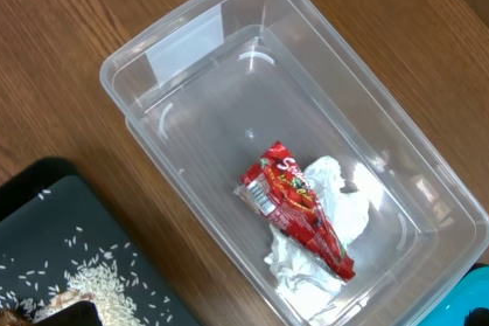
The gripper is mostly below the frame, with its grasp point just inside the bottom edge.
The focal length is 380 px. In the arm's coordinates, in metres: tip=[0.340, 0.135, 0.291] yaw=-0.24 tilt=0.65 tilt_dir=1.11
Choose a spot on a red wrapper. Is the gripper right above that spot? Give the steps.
Red wrapper: pixel (278, 193)
Going straight down, the gripper lands at: (231, 273)
Offset right in the picture ≈ 0.036 m
Offset up in the picture ≈ 0.073 m
Picture right, in the arm's axes = (cos(yaw), sin(yaw)) = (cos(-0.24), sin(-0.24)) = (0.971, -0.238)
Picture up, in the arm's axes = (-sin(yaw), cos(yaw)) = (0.238, 0.971)
Move = offset right × picture right + offset up × picture up = 0.036 × (0.971, -0.238) + 0.073 × (0.238, 0.971) = (0.052, 0.062) m
New position = tip + move = (0.340, 0.135) + (0.052, 0.062) = (0.392, 0.197) m
Distance to move = √(0.052² + 0.062²) = 0.081 m
Lined up (within 0.02 m)? 0.081 ≥ 0.02, so no
